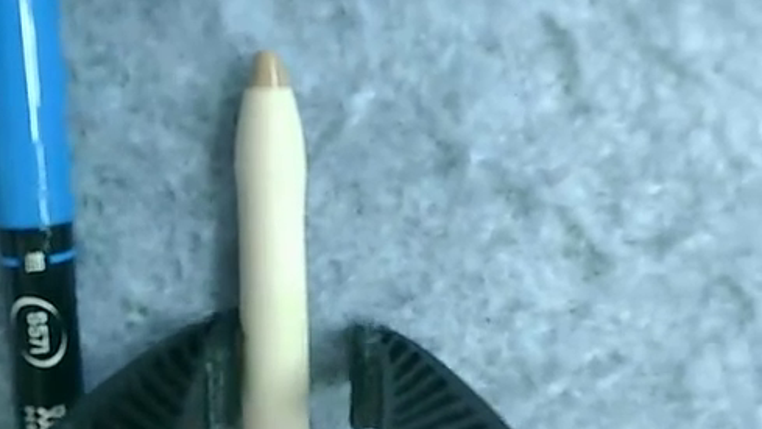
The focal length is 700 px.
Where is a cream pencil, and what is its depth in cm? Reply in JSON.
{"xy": [271, 211], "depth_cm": 11.6}
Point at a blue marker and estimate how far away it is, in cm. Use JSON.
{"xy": [17, 85], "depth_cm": 10.7}
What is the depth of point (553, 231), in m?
0.128
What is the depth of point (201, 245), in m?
0.123
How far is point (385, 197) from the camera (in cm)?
12.4
